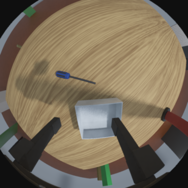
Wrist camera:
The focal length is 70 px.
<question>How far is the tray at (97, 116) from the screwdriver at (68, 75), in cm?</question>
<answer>Around 15.5 cm.</answer>
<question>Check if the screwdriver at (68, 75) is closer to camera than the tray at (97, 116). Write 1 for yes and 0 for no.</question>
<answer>1</answer>
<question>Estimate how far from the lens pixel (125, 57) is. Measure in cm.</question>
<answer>It's about 17.9 cm away.</answer>
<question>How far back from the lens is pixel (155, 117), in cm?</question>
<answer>It's 23.2 cm away.</answer>
